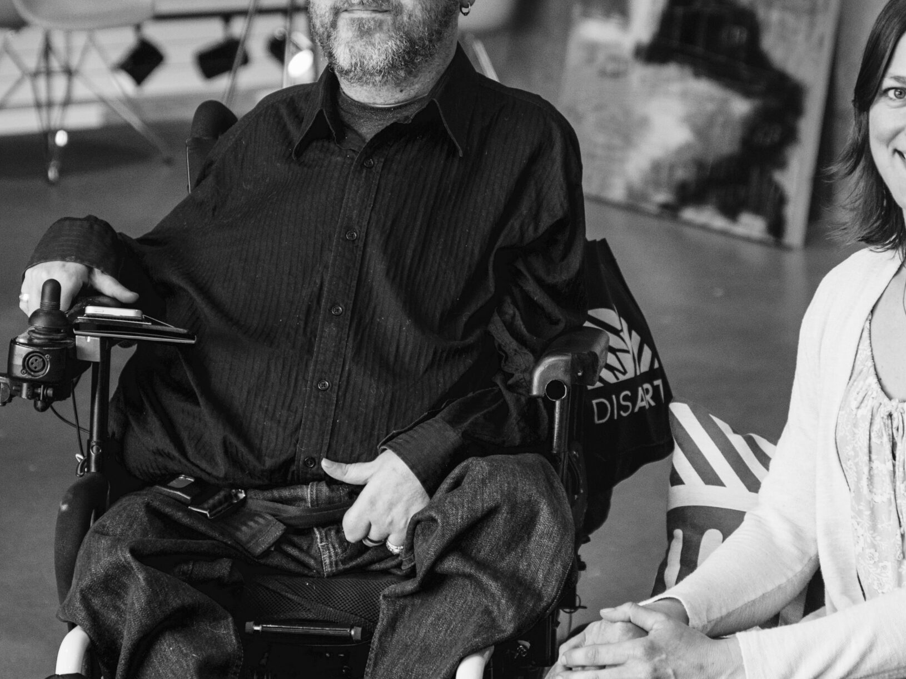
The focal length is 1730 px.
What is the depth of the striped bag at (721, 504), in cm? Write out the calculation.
Endpoints: (669, 403), (823, 605)
Real size: about 35.5 cm
Size in pixels = sqrt((823 - 669)^2 + (605 - 403)^2) = 254 px
Depth = focal length * real size / size in pixels = 1730 * 35.5 / 254 = 241.8 cm
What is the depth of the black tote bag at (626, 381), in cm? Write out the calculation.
Endpoints: (602, 239), (602, 491)
Real size: about 37.3 cm
Size in pixels = 491 - 239 = 252 px
Depth = focal length * real size / size in pixels = 1730 * 37.3 / 252 = 256.1 cm
